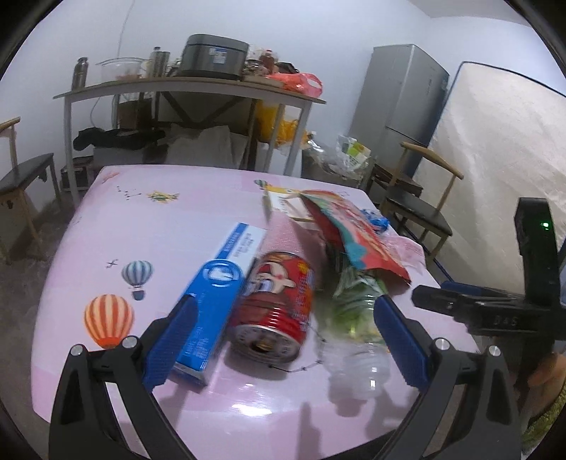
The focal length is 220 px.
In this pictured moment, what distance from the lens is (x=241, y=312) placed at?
0.520 feet

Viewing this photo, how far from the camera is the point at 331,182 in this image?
1483 millimetres

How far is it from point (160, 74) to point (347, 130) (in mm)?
1884

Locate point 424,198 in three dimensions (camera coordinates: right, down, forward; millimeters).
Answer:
(1171, -327, 1519)

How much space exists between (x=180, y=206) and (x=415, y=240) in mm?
1743

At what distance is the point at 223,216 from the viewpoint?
356 mm

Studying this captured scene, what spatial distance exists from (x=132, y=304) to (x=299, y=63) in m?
2.184

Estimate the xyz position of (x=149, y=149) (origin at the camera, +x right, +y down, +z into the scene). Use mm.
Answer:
(-677, -448, 880)

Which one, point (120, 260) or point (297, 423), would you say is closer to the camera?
point (297, 423)

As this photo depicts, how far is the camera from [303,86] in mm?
829

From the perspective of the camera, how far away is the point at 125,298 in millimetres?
180

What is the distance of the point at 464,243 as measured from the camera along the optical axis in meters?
1.137

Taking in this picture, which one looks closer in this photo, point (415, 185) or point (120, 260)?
point (120, 260)

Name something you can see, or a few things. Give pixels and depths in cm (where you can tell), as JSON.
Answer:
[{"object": "green label", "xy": [357, 318]}, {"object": "red can", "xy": [274, 304], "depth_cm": 15.6}, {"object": "leaning mattress", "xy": [495, 149]}, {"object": "pink table", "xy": [142, 219], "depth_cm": 29.4}, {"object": "fridge", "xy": [400, 103], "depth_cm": 134.2}, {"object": "red snack bag", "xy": [354, 237], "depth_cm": 21.4}]

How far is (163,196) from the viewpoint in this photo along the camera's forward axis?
36.3cm

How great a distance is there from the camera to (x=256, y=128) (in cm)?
158.9

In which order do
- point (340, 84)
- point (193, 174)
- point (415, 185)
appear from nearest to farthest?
point (193, 174)
point (415, 185)
point (340, 84)

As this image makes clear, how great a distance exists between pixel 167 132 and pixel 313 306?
1.336m
